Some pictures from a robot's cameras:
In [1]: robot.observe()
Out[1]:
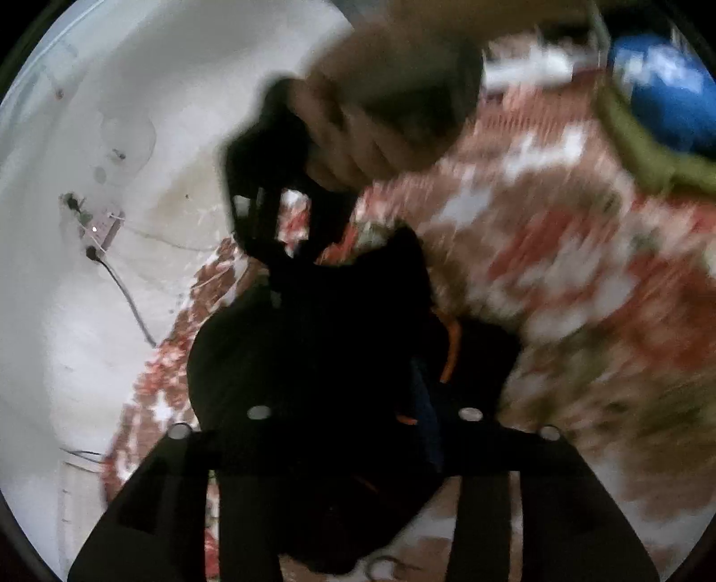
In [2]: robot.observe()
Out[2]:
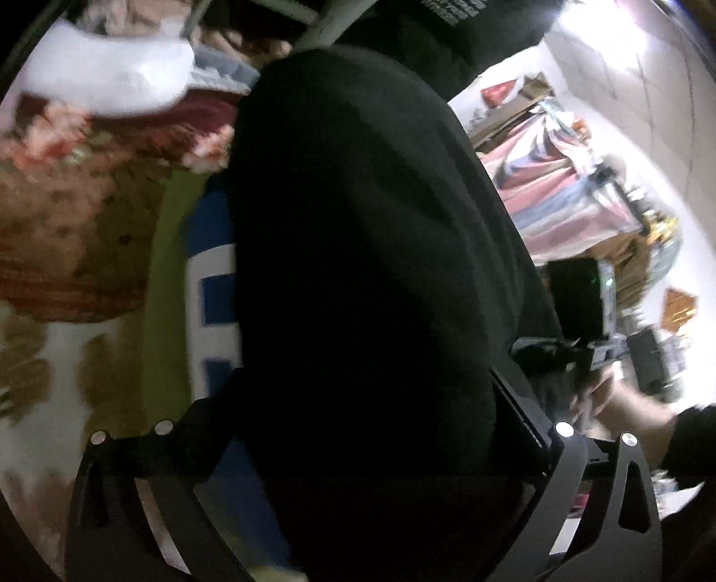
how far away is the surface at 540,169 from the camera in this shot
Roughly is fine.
187cm.
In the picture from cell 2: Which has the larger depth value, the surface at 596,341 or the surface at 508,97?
The surface at 508,97.
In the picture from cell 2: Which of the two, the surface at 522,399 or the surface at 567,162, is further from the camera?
The surface at 567,162.
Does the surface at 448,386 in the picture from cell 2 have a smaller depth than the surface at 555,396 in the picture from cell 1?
Yes.
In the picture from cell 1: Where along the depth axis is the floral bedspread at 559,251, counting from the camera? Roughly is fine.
25cm.
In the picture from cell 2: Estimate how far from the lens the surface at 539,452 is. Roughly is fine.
6cm.
